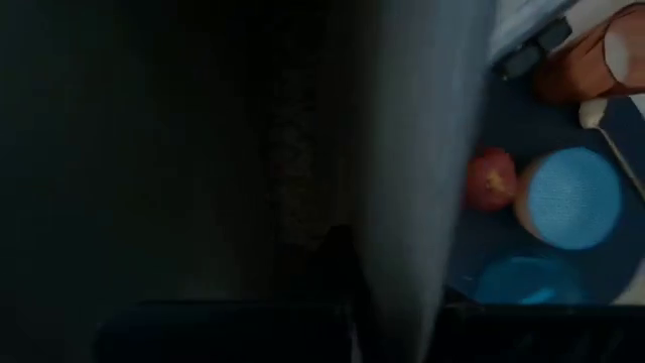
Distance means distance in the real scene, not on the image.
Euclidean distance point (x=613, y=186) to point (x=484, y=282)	189 millimeters.
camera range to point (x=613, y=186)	384 millimeters.
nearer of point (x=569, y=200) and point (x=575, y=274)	Point (x=569, y=200).
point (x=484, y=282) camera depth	422 millimeters.
